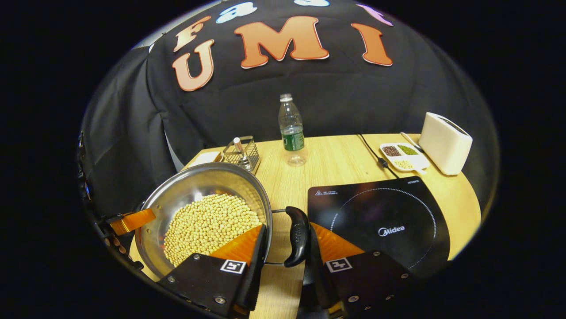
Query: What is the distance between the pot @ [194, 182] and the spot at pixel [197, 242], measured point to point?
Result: around 5.4 inches
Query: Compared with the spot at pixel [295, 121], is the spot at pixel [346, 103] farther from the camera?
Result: yes
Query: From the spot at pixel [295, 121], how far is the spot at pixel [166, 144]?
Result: around 28.8 inches
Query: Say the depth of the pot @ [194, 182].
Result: around 9.7 inches
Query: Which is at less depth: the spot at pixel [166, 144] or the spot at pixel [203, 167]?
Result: the spot at pixel [203, 167]
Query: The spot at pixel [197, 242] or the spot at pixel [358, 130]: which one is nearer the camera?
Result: the spot at pixel [197, 242]
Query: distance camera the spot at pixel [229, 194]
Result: around 9.8 inches
